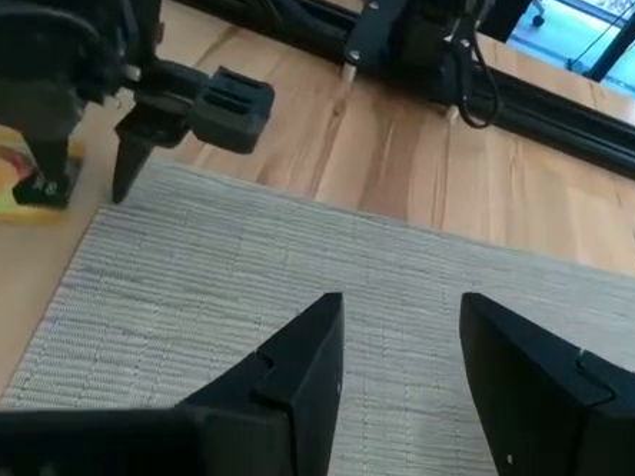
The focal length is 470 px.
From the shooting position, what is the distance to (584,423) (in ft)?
0.179

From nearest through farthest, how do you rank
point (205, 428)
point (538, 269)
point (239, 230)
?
point (205, 428) < point (239, 230) < point (538, 269)

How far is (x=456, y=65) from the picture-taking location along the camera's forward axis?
431mm

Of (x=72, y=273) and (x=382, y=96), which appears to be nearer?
(x=72, y=273)

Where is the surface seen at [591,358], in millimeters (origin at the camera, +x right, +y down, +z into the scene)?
(42, 19, 68)

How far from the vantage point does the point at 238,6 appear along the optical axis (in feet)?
1.456

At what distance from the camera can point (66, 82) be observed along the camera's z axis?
19.1cm

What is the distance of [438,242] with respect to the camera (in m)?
0.342

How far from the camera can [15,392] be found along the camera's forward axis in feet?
0.744

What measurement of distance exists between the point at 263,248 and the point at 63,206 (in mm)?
118

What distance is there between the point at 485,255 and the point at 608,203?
17.9 cm

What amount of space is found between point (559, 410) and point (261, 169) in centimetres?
30.3

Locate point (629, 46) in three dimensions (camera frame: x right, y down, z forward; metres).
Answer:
(1.556, -0.958, 2.136)

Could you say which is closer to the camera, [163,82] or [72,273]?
[163,82]

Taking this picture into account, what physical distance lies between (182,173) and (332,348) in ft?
0.869

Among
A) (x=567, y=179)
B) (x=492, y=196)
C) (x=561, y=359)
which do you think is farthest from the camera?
(x=567, y=179)

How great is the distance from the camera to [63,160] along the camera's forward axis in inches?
10.51

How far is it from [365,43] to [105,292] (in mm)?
320

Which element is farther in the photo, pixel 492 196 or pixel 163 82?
pixel 492 196

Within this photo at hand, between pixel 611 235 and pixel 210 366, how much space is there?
0.360 metres

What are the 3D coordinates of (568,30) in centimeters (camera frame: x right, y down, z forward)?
(156.5, -129.8, 271.9)

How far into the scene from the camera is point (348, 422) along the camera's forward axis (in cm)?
24.9

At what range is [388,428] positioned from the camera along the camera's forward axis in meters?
0.252
